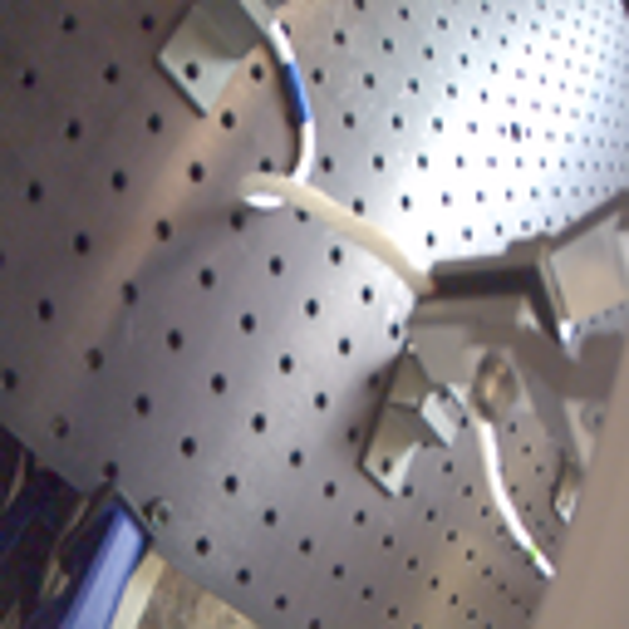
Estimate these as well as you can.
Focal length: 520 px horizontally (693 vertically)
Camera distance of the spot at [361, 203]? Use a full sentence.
From the viewpoint of this photo, the spot at [361, 203] is 27.0cm away.

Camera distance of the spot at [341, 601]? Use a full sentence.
From the viewpoint of this photo, the spot at [341, 601] is 26.2cm away.

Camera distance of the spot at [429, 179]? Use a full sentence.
From the viewpoint of this photo, the spot at [429, 179] is 29.7cm away.

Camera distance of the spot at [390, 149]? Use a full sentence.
From the viewpoint of this photo, the spot at [390, 149] is 28.0cm away.

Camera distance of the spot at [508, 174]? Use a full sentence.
From the viewpoint of this photo, the spot at [508, 174] is 34.4cm away.

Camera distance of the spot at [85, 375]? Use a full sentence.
From the viewpoint of this photo, the spot at [85, 375] is 19.0cm away.

